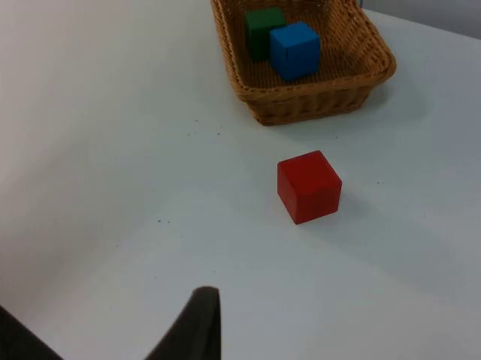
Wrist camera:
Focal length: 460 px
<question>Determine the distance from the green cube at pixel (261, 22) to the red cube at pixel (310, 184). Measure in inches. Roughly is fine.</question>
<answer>About 11 in.</answer>
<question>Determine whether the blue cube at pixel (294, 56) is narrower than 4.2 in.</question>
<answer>Yes.</answer>
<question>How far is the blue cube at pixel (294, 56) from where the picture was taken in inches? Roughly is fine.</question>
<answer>About 23 in.</answer>
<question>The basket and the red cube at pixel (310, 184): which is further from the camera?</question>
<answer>The basket.</answer>
